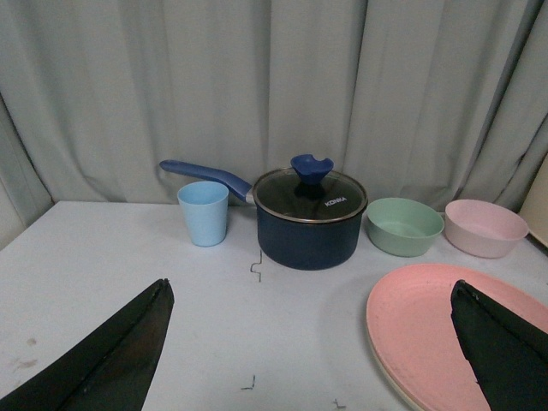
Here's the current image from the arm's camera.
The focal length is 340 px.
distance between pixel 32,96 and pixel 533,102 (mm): 754
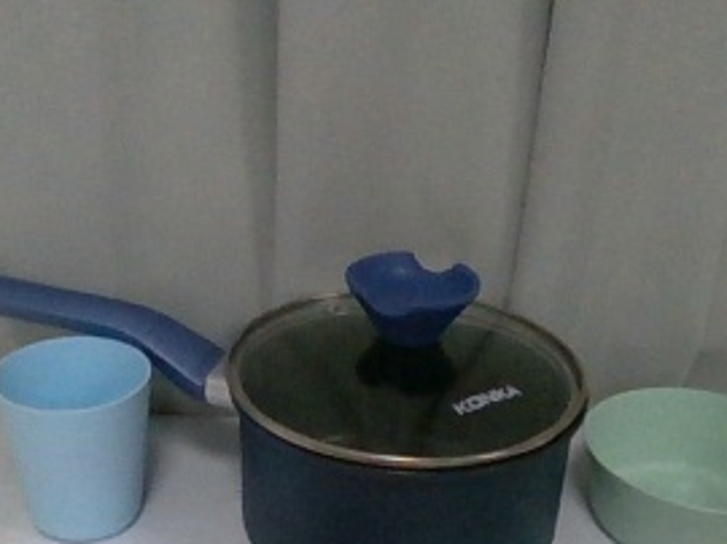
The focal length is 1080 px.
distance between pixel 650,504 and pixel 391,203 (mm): 200
